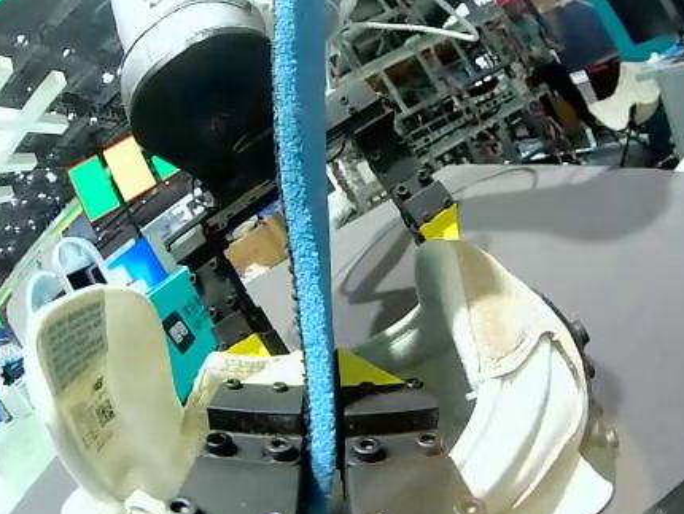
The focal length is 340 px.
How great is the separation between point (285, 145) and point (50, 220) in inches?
340.18

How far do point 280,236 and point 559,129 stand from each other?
2.771m

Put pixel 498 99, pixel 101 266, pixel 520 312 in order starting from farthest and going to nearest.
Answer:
pixel 101 266 > pixel 498 99 > pixel 520 312

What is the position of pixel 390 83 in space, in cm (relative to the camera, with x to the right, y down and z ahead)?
(34.2, -119.5, 210.0)

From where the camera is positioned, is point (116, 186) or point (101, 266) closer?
point (101, 266)

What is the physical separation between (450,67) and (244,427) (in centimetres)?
281.8

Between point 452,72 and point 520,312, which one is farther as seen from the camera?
point 452,72

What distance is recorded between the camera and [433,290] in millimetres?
100

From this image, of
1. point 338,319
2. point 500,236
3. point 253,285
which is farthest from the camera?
point 253,285

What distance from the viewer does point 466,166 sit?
744mm

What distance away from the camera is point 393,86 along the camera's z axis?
211.0 centimetres

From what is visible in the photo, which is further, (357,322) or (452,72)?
(452,72)

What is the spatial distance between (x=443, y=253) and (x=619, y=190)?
30.0 centimetres

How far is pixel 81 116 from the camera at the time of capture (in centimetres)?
490.7

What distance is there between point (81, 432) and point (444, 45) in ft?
8.939

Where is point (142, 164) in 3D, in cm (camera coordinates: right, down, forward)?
(-459.8, -203.3, 655.9)

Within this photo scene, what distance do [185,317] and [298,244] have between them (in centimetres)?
49.7

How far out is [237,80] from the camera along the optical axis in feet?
0.354

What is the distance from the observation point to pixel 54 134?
4551 millimetres

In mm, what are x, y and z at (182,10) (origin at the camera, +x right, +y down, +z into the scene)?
(-62, -94, 93)

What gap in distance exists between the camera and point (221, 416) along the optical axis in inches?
2.96

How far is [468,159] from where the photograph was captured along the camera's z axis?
7.584ft

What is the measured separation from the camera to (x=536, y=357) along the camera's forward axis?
0.242ft
